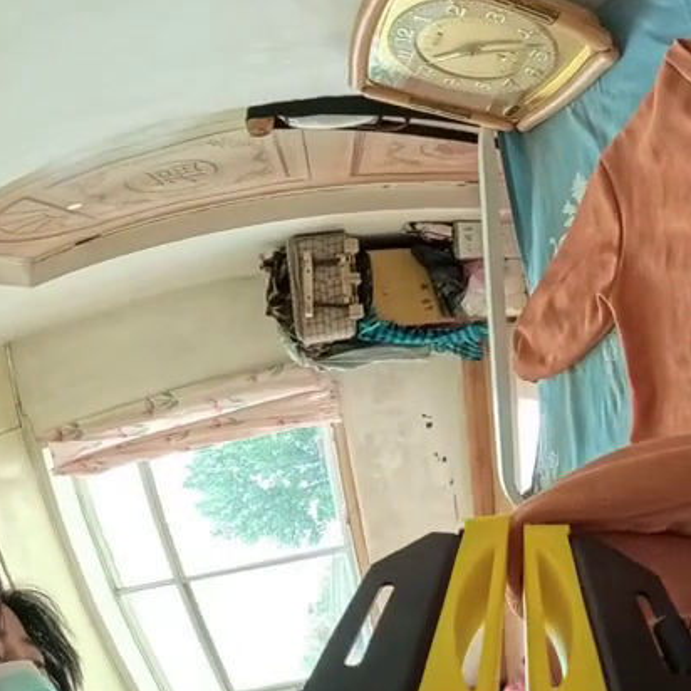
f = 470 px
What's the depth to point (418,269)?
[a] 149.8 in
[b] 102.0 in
[b] 102.0 in
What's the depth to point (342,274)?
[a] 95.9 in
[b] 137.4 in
[a] 95.9 in
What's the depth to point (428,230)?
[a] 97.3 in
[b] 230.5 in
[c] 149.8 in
[a] 97.3 in
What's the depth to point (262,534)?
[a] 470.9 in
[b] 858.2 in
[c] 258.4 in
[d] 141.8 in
[d] 141.8 in
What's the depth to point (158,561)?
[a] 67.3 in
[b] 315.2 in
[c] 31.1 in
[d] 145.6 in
[d] 145.6 in
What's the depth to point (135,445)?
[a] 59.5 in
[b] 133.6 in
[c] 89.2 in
[b] 133.6 in
